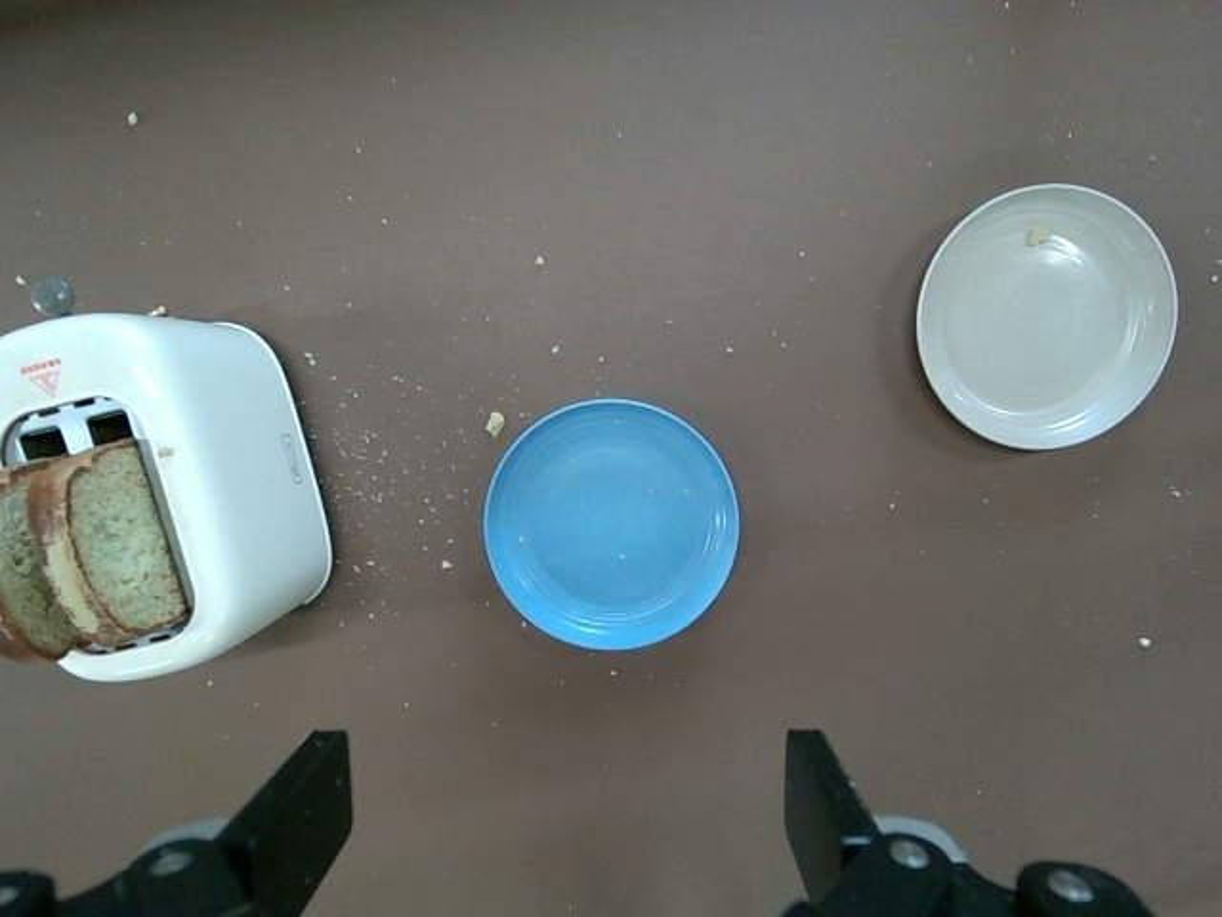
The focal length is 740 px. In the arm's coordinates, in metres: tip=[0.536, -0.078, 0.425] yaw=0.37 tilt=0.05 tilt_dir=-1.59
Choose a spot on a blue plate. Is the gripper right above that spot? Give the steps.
Blue plate: at (613, 507)
Going straight down, the gripper lands at: (615, 471)
Gap right in the picture ≈ -0.002 m
Gap up in the picture ≈ -0.029 m
Picture right, in the arm's axes = (cos(yaw), sin(yaw)) = (cos(0.37), sin(0.37)) = (0.932, 0.362)
Picture up, in the arm's axes = (-sin(yaw), cos(yaw)) = (-0.362, 0.932)
Move = gap right × picture right + gap up × picture up = -0.002 × (0.932, 0.362) + (-0.029) × (-0.362, 0.932) = (0.009, -0.028) m
Goal = tip + move = (0.536, -0.078) + (0.009, -0.028) = (0.545, -0.106) m
Distance to move = √(0.009² + (-0.028)²) = 0.029 m
Lined up (within 0.02 m)? 0.029 ≥ 0.02, so no
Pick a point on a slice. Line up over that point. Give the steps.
Slice: at (96, 520)
Going straight down, the gripper lands at: (615, 471)
Gap right in the picture ≈ -0.272 m
Gap up in the picture ≈ 0.008 m, after correcting for the viewing angle (in raw pixels, the point is below the landing spot)
Picture right, in the arm's axes = (cos(yaw), sin(yaw)) = (cos(0.37), sin(0.37)) = (0.932, 0.362)
Picture up, in the arm's axes = (-sin(yaw), cos(yaw)) = (-0.362, 0.932)
Move = gap right × picture right + gap up × picture up = -0.272 × (0.932, 0.362) + 0.008 × (-0.362, 0.932) = (-0.256, -0.091) m
Goal = tip + move = (0.536, -0.078) + (-0.256, -0.091) = (0.280, -0.169) m
Distance to move = √((-0.256)² + (-0.091)²) = 0.272 m
Lined up before moving (within 0.02 m)? 0.272 ≥ 0.02, so no
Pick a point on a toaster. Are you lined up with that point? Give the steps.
Toaster: at (197, 390)
Going straight down, the gripper lands at: (615, 471)
Gap right in the picture ≈ -0.253 m
Gap up in the picture ≈ 0.073 m
Picture right, in the arm's axes = (cos(yaw), sin(yaw)) = (cos(0.37), sin(0.37)) = (0.932, 0.362)
Picture up, in the arm's axes = (-sin(yaw), cos(yaw)) = (-0.362, 0.932)
Move = gap right × picture right + gap up × picture up = -0.253 × (0.932, 0.362) + 0.073 × (-0.362, 0.932) = (-0.262, -0.024) m
Goal = tip + move = (0.536, -0.078) + (-0.262, -0.024) = (0.274, -0.102) m
Distance to move = √((-0.262)² + (-0.024)²) = 0.263 m
Lined up (within 0.02 m)? 0.263 ≥ 0.02, so no
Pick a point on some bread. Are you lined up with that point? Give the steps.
Bread: at (35, 625)
Going straight down, the gripper lands at: (615, 471)
Gap right in the picture ≈ -0.306 m
Gap up in the picture ≈ -0.048 m
Picture right, in the arm's axes = (cos(yaw), sin(yaw)) = (cos(0.37), sin(0.37)) = (0.932, 0.362)
Picture up, in the arm's axes = (-sin(yaw), cos(yaw)) = (-0.362, 0.932)
Move = gap right × picture right + gap up × picture up = -0.306 × (0.932, 0.362) + (-0.048) × (-0.362, 0.932) = (-0.268, -0.156) m
Goal = tip + move = (0.536, -0.078) + (-0.268, -0.156) = (0.268, -0.234) m
Distance to move = √((-0.268)² + (-0.156)²) = 0.310 m
Lined up (within 0.02 m)? 0.310 ≥ 0.02, so no
